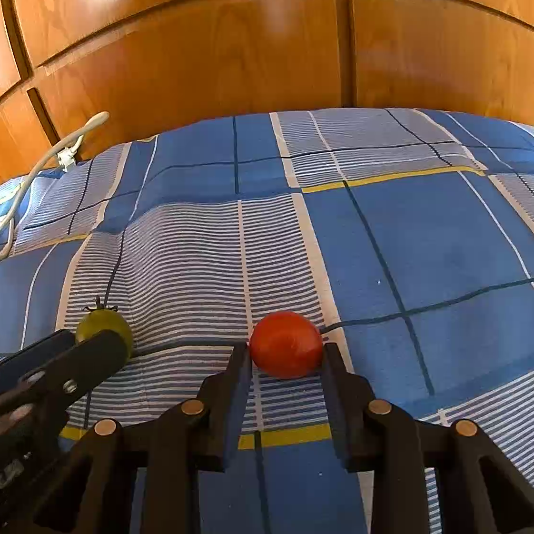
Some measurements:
### Before the grasp: does the red tomato located at [284, 343] fit within a 0.045 meters grip aperture? Yes or no?
Yes

### Quick one: depth of the red tomato located at [284, 343] (m)?
0.109 meters

### Tell me how far into the scene the green tomato located at [102, 318] sits, measured from the camera. Answer in m.
0.121 meters

